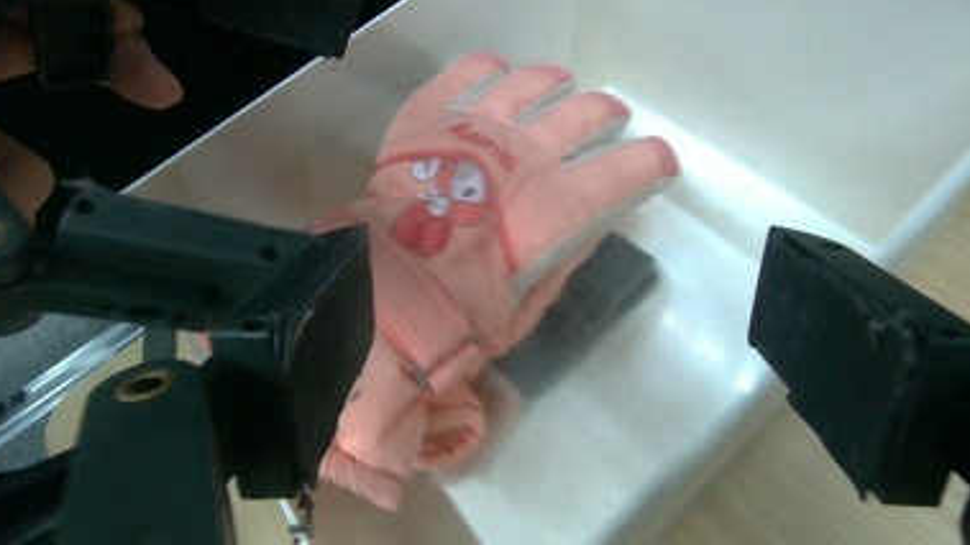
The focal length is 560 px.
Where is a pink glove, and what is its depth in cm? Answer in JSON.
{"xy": [485, 216], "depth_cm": 20.5}
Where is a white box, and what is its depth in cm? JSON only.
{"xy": [830, 65], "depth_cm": 24.3}
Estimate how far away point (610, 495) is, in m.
0.25
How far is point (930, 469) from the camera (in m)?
0.07
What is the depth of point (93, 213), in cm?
10.4
